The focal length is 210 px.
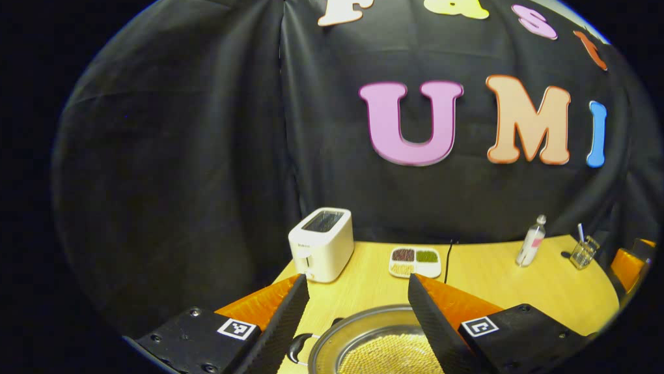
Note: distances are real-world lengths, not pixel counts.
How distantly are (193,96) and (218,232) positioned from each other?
1.331 ft

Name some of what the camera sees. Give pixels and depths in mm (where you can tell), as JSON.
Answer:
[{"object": "small bottle", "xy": [530, 242], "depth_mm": 380}, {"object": "black cable", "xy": [448, 255]}, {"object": "white toaster", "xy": [321, 244], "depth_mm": 473}, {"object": "steel pot", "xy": [329, 351]}, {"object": "glass holder", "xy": [583, 252]}]

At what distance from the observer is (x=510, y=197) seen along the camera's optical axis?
46.8cm

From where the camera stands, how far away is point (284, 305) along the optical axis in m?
0.09

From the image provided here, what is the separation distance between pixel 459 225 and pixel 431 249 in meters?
0.13

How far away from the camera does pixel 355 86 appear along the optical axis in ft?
1.88

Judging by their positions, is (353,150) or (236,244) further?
(353,150)

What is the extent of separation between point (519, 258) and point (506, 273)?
76mm

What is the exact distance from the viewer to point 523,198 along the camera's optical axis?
1.465 feet

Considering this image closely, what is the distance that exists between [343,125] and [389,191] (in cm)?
28.0

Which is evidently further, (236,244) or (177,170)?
(236,244)

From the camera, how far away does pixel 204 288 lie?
0.42 metres

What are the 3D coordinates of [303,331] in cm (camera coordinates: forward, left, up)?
(33.9, 7.3, -34.7)

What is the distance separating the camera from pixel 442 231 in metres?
0.60

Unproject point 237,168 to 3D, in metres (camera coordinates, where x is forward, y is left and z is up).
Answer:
(0.554, 0.272, 0.060)

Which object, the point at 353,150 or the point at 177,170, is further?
the point at 353,150

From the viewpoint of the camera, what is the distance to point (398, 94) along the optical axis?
0.53 metres

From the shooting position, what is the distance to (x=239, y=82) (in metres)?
0.52
